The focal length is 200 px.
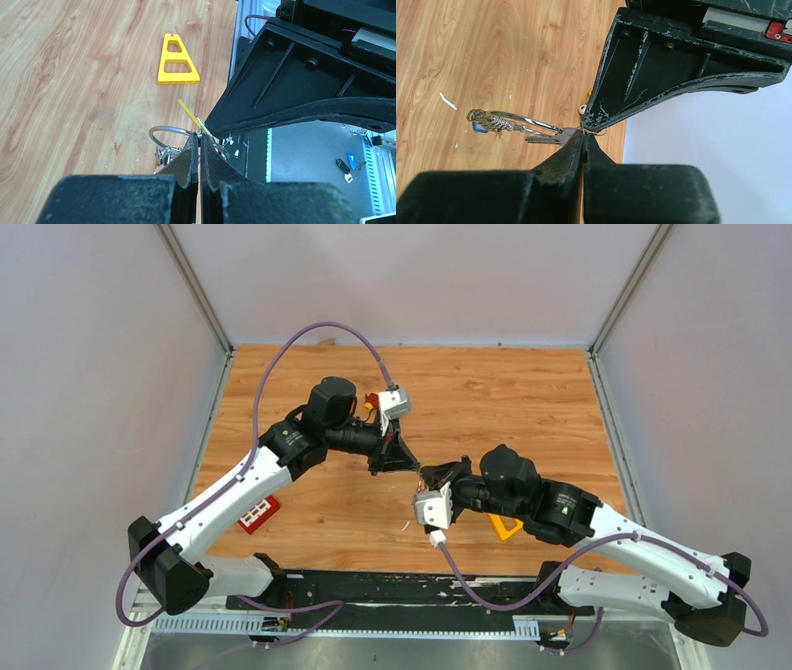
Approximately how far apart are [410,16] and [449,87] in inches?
4.07

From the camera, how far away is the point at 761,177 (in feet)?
1.77

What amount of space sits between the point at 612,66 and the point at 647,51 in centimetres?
2.5

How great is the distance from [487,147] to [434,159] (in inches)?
3.11

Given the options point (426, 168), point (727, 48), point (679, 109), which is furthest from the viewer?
point (679, 109)

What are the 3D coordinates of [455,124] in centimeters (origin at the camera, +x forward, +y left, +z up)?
(31.9, 22.0, -2.2)

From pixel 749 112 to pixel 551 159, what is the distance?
2.255 ft

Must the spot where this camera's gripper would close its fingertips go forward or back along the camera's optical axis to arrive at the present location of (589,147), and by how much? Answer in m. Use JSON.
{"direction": "back", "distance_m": 0.041}

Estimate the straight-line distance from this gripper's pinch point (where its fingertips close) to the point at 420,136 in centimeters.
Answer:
27.5

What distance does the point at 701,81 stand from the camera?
116mm

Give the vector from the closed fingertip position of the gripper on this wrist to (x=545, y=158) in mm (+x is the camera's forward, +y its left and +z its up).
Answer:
(317, 103, -93)

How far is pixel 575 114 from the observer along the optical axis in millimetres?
545

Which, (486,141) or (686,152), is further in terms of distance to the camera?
(686,152)

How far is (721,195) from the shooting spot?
57.9cm

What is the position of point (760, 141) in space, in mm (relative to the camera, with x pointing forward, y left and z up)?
(555, -472, -85)

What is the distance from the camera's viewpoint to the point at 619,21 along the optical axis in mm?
126

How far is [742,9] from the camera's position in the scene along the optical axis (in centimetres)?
9.7

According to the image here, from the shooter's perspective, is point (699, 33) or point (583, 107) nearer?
point (699, 33)

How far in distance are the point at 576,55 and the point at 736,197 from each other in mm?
600

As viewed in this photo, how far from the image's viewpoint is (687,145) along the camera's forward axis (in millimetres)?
659

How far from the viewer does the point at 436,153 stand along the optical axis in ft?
0.98

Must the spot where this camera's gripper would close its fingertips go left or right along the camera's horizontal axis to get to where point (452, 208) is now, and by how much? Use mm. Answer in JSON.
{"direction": "left", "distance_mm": 16}

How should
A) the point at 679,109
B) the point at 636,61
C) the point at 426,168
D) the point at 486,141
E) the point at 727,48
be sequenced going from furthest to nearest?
the point at 679,109, the point at 486,141, the point at 426,168, the point at 636,61, the point at 727,48

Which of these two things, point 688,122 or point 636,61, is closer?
point 636,61

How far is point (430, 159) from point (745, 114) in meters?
0.76

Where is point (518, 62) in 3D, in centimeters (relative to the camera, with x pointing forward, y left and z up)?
(40.9, 14.9, 9.8)

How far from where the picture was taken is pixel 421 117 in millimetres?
285
